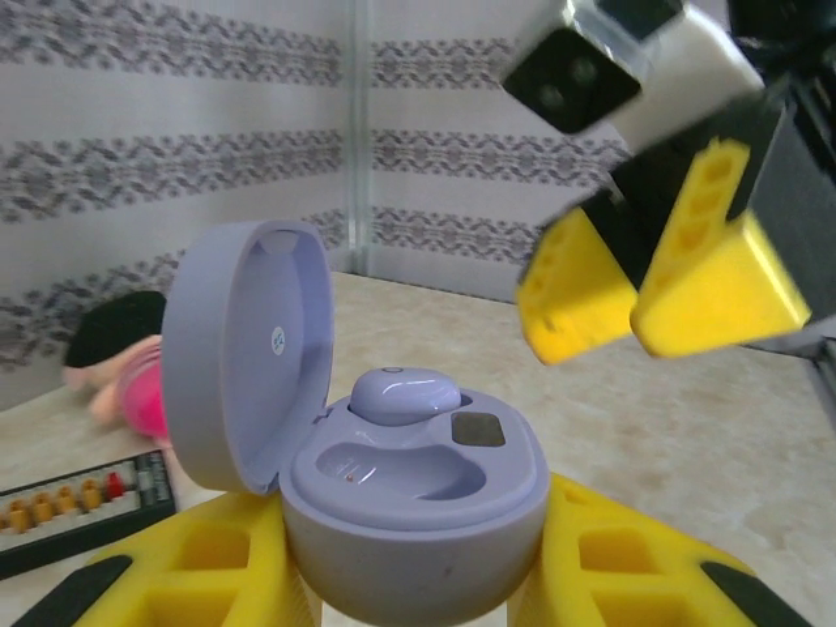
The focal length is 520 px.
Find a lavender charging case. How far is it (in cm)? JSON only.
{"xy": [410, 482], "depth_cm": 7.8}
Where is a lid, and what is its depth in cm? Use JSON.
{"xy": [248, 323], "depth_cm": 8.3}
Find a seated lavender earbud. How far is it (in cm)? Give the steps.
Position in the image: (393, 397)
Endpoints: (350, 397), (460, 397)
Span in the image = 460 - 350 = 110 px
Real span ≈ 2.0 cm
Depth = focal length · real span / span in the image = 520 · 2.0 / 110 = 9.5 cm
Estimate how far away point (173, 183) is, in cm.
60.3
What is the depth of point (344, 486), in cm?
6.7
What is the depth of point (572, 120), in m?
0.198
